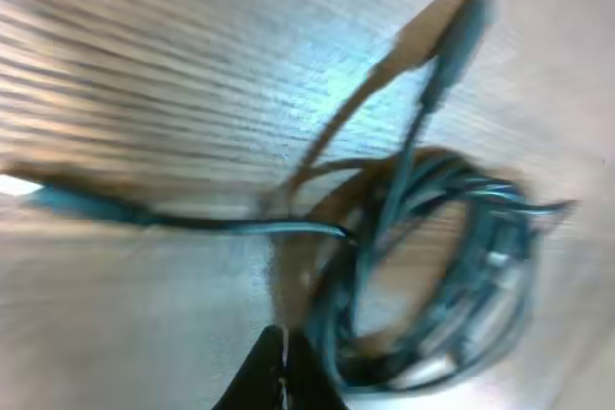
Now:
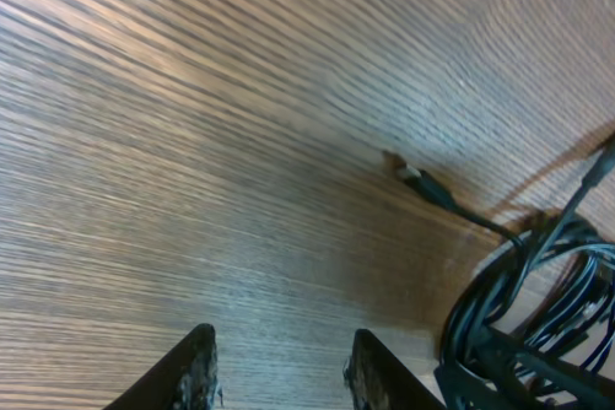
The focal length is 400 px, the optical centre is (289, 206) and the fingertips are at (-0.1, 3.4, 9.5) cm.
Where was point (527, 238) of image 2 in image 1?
[356, 222]
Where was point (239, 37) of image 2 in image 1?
out of view
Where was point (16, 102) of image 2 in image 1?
out of view
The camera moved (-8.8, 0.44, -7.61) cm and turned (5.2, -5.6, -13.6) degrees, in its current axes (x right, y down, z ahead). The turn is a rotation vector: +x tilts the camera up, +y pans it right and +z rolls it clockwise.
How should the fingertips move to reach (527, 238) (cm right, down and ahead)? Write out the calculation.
Match in image 1: (356, 222)
Lens distortion: small
Corrected for the turn = (356, 222) rotated by (-5.2, 5.6, 13.6) degrees = (387, 280)
Disparity in x = 387 - 527 = -140 px
Pixels from centre = 387 - 289 = 98 px
Depth = (focal length · move right - pixels from centre · move ahead) / disparity = (400 · (-8.8) - 98 · (-7.61)) / (-140) = (-3520 - (-745.78)) / (-140) = -2774.22 / (-140) = 19.8 cm
Right of the camera = (x - centre x) · depth / focal length = (527 - 289) · 19.8 / 400 = 11.8 cm
Down from the camera = (y - centre y) · depth / focal length = (238 - 206) · 19.8 / 400 = 1.6 cm
From the fingertips = (right, down, depth) - fingertips = (11.8, 1.6, 19.8) - (-0.1, 3.4, 9.5) = (11.9, -1.8, 10.3) cm
Between the fingers? no
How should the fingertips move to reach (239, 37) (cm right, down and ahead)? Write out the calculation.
Match in image 1: out of view, so can't triangulate
Depth by eye ≈ 10.8 cm
Right of the camera = (x - centre x) · depth / focal length = (239 - 289) · 10.8 / 400 = -1.4 cm
Down from the camera = (y - centre y) · depth / focal length = (37 - 206) · 10.8 / 400 = -4.6 cm
From the fingertips = (right, down, depth) - fingertips = (-1.4, -4.6, 10.8) - (-0.1, 3.4, 9.5) = (-1.3, -8.0, 1.3) cm
Between the fingers? no
